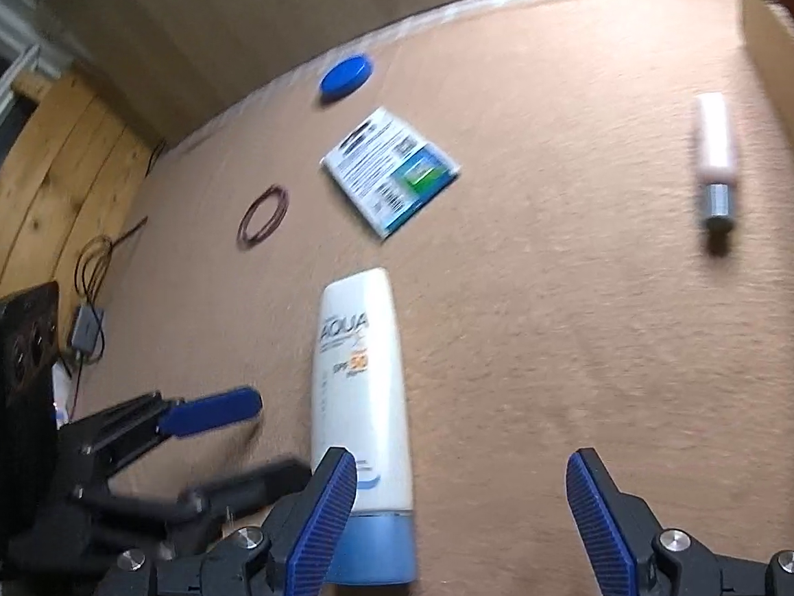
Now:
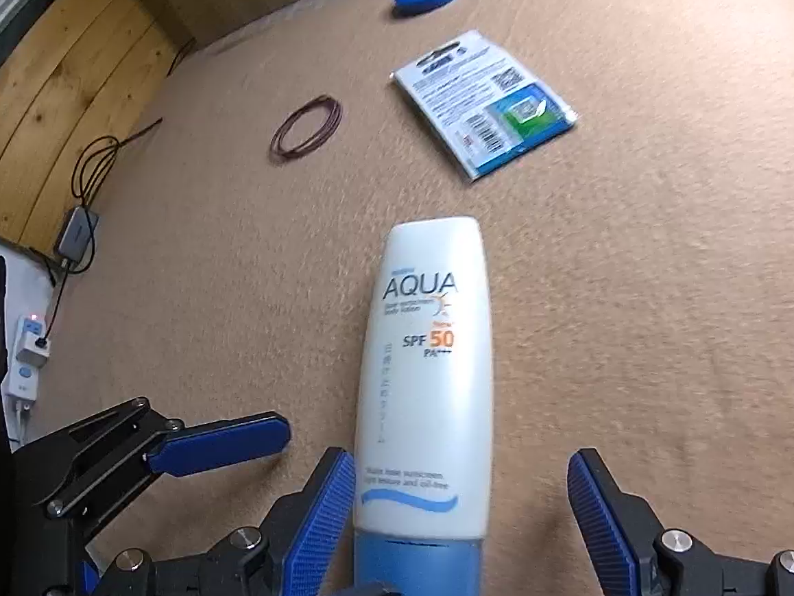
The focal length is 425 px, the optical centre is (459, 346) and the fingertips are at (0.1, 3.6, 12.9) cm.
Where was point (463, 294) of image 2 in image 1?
[373, 327]
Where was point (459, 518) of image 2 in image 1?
[383, 493]
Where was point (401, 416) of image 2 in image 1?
[335, 423]
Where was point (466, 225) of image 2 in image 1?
[376, 275]
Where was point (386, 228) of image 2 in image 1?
[324, 288]
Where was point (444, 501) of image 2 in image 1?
[368, 480]
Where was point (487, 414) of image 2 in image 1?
[400, 414]
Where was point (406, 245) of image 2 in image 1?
[333, 298]
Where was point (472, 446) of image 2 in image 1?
[387, 438]
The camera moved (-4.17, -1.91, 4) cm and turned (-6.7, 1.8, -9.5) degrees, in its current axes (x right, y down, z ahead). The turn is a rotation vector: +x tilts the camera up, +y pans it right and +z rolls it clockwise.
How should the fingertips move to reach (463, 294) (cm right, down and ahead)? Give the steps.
Same point in image 1: (373, 327)
Lens distortion: small
With the camera's turn undone = (373, 327) rotated by (6.7, -1.8, 9.5) degrees = (366, 261)
Shift in x = 366 − 463 = -97 px
Pixels from centre = 366 − 459 = -93 px
Depth = (focal length × move right − pixels from centre × move ahead) / shift = (425 × (-4.17) − (-93) × 4) / (-97) = (-1772.25 − (-372)) / (-97) = -1400.25 / (-97) = 14.4 cm
Right of the camera = (x − centre x) × depth / focal length = (463 − 459) × 14.4 / 425 = 0.1 cm
Down from the camera = (y − centre y) × depth / focal length = (294 − 346) × 14.4 / 425 = -1.8 cm
Offset = (right, down, depth) − fingertips = (0.1, -1.8, 14.4) − (0.1, 3.6, 12.9) = (0.0, -5.4, 1.5) cm
Would closing now pinch that exact spot? no
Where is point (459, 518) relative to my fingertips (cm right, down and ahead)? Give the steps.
Same point in image 1: (383, 493)
Lens distortion: small
With the camera's turn undone = (383, 493) rotated by (6.7, -1.8, 9.5) degrees = (353, 425)
Shift in x = 353 − 459 = -106 px
Pixels from centre = 353 − 459 = -106 px
Depth = (focal length × move right − pixels from centre × move ahead) / shift = (425 × (-4.17) − (-106) × 4) / (-106) = (-1772.25 − (-424)) / (-106) = -1348.25 / (-106) = 12.7 cm
Right of the camera ≈ 0.0 cm
Down from the camera ≈ 5.4 cm
Offset = (right, down, depth) − fingertips = (0.0, 5.4, 12.7) − (0.1, 3.6, 12.9) = (-0.1, 1.8, -0.2) cm
Would closing now pinch that exact spot? maybe
